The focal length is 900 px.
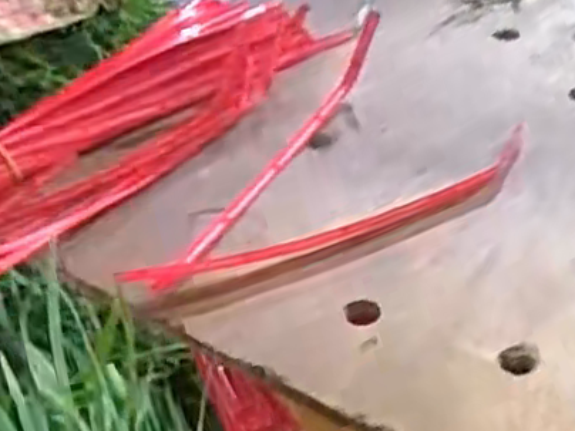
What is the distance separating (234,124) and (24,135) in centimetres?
15.6

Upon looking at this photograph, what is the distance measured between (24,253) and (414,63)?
1.128ft

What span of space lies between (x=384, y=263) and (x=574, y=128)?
19.5 centimetres

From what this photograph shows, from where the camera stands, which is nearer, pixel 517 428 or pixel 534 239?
pixel 517 428

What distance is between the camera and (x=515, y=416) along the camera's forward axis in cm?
46.6

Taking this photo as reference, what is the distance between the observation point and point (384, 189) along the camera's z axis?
63.1cm

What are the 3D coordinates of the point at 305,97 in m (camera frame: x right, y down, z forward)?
(0.015, -0.094, 0.726)

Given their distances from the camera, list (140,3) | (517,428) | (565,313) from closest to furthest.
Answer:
(517,428) → (565,313) → (140,3)

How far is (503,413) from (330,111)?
312mm

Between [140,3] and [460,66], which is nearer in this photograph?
[460,66]

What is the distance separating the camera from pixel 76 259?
0.610 m

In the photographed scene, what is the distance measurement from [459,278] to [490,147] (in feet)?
0.459

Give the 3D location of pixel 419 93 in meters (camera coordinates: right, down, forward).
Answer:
(0.104, -0.096, 0.711)

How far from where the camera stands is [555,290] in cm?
53.3

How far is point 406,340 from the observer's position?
1.710ft

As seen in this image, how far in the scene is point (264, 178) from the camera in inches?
25.59

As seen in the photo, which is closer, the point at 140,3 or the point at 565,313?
the point at 565,313

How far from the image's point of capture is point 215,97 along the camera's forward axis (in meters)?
0.741

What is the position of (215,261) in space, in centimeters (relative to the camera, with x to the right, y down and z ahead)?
(-4.6, 3.0, 58.5)

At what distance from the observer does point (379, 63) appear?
2.428 feet

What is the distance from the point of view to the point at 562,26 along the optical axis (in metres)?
0.783

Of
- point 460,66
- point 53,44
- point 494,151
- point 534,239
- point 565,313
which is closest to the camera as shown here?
point 565,313

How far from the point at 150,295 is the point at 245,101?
243 millimetres
